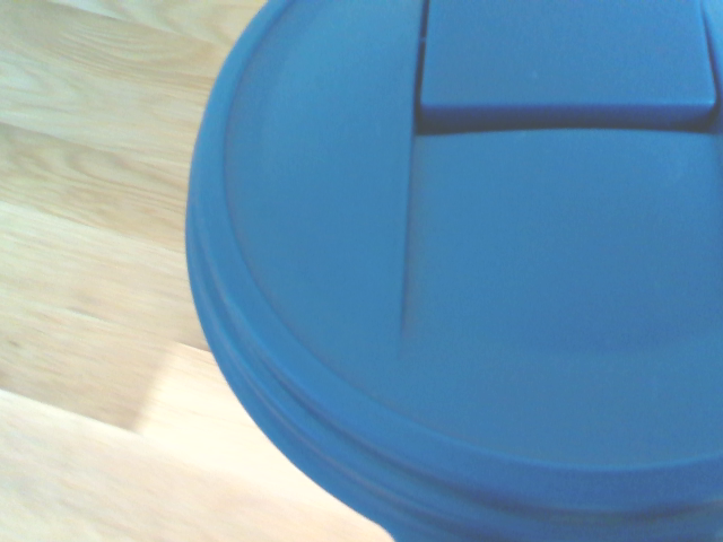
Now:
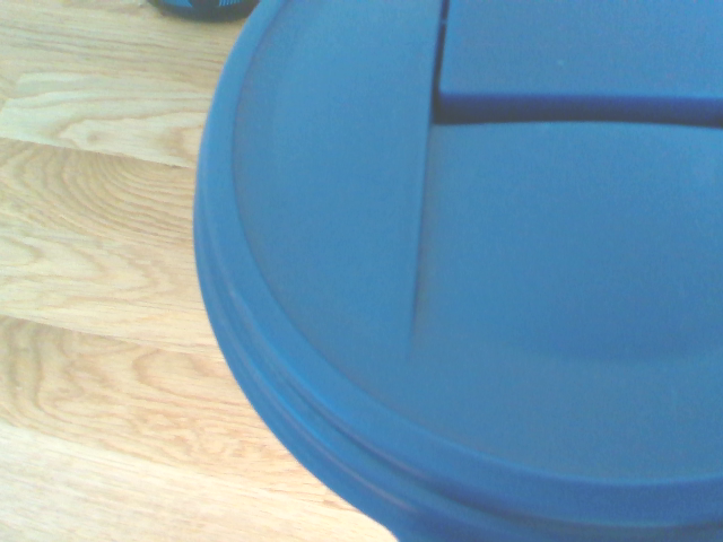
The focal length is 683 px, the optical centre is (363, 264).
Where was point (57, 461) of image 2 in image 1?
[2, 217]
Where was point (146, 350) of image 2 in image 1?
[80, 148]
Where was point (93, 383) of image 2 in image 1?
[35, 167]
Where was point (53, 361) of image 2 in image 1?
[4, 149]
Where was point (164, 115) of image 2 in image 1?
out of view
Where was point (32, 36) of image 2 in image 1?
out of view
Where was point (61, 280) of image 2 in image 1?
[15, 92]
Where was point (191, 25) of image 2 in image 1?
out of view
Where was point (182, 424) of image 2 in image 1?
[105, 200]
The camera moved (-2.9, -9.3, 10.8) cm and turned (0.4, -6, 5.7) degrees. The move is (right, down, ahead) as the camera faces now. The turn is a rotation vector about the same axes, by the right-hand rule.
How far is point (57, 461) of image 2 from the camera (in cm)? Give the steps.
In image 1: (2, 217)
Lens distortion: small
Corrected for the turn = (2, 217) rotated by (-0.4, 6, -5.7) degrees = (87, 255)
Parallax in y = 255 - 461 = -206 px
Pixels from centre = 255 - 264 = -9 px
Depth = (focal length × move down - pixels from centre × move ahead) / parallax = (683 × (-9.3) - (-9) × 10.8) / (-206) = (-6351.9 - (-97.2)) / (-206) = -6254.7 / (-206) = 30.4 cm
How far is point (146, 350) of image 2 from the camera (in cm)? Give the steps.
In image 1: (80, 148)
Lens distortion: small
Corrected for the turn = (80, 148) rotated by (-0.4, 6, -5.7) degrees = (151, 181)
Parallax in y = 181 - 350 = -169 px
Pixels from centre = 181 - 264 = -83 px
Depth = (focal length × move down - pixels from centre × move ahead) / parallax = (683 × (-9.3) - (-83) × 10.8) / (-169) = (-6351.9 - (-896.4)) / (-169) = -5455.5 / (-169) = 32.3 cm
